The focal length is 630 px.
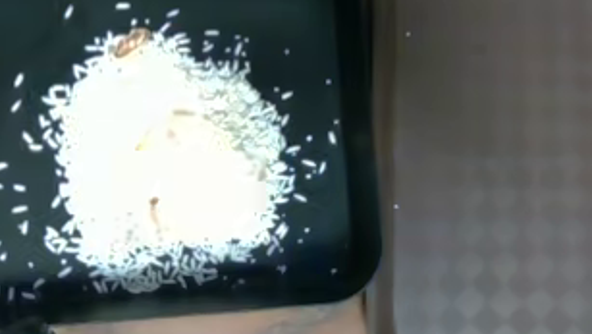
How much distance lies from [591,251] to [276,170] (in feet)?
0.535

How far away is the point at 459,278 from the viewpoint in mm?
307

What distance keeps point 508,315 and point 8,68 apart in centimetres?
27.5

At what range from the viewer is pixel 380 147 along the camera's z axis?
31.4cm

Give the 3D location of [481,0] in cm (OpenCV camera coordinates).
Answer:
(10.0, -8.9, 32.7)

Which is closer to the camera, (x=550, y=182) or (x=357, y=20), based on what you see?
(x=357, y=20)

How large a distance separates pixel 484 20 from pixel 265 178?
14.4cm

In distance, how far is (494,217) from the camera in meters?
0.312

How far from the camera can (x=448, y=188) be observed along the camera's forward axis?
0.314 m

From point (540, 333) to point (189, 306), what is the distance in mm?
169

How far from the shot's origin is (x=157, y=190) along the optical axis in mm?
307

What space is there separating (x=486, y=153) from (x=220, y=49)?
0.480 ft

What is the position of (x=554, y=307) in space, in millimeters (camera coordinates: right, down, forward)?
(128, 69, 306)

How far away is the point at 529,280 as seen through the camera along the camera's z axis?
12.09 inches

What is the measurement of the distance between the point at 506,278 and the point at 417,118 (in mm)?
91

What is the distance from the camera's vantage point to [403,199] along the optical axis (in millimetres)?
312

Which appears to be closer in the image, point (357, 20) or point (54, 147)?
point (357, 20)

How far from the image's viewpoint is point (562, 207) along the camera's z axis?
0.313 m

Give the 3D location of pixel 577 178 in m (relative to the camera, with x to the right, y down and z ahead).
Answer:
(0.145, 0.006, 0.315)

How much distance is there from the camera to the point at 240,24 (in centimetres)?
32.3

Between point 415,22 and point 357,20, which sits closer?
point 357,20
